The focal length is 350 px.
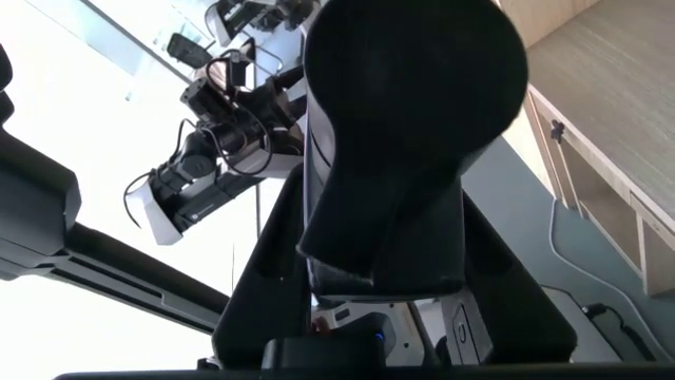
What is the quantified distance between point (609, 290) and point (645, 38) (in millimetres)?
754

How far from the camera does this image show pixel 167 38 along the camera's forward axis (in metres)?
3.301

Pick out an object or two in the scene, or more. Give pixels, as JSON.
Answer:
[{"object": "bottle", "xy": [411, 137]}]

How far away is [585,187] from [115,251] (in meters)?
1.097

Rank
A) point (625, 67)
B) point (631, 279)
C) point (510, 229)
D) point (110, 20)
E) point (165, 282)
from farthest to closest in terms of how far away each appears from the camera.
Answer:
point (110, 20) > point (510, 229) > point (631, 279) > point (625, 67) > point (165, 282)

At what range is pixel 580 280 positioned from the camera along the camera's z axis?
106.4 cm

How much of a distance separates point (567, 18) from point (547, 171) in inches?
17.32

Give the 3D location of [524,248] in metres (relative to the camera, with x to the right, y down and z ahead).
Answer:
(0.666, 0.219, 1.216)

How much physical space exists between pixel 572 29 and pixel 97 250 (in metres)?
0.854

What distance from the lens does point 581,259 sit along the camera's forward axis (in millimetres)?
1092

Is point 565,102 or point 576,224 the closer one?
point 565,102

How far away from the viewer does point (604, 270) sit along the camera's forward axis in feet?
3.401

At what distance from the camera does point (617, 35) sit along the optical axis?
2.040 ft

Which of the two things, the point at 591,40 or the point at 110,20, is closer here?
the point at 591,40

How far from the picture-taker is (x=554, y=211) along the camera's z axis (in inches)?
47.62

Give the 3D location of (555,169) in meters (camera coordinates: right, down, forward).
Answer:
(0.601, -0.048, 0.942)

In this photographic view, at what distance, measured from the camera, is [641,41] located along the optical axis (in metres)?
0.586

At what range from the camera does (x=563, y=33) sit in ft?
2.210
